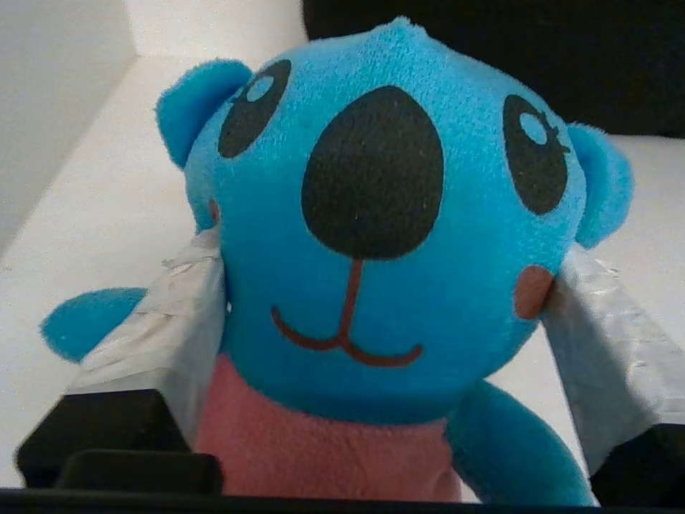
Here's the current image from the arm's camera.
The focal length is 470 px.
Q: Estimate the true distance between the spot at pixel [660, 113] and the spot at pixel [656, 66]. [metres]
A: 0.046 m
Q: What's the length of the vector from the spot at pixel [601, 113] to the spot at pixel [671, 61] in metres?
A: 0.066 m
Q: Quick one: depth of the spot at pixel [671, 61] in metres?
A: 0.407 m
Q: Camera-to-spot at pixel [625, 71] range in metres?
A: 0.408 m
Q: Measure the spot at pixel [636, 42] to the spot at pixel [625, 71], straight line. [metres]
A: 0.023 m
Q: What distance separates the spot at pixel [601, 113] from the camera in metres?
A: 0.429 m
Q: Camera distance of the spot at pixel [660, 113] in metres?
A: 0.432 m
